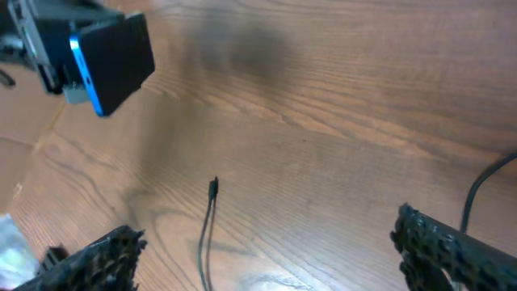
> what correction lines the end effector up with the phone at pixel (121,56)? horizontal and vertical
(in centimetres) Number only. Count left and down as positive.
[14.2, -4.2]
> Forward gap along the gripper's axis between gripper tips and the phone at pixel (121,56) in centimetres? Number only.
21.3
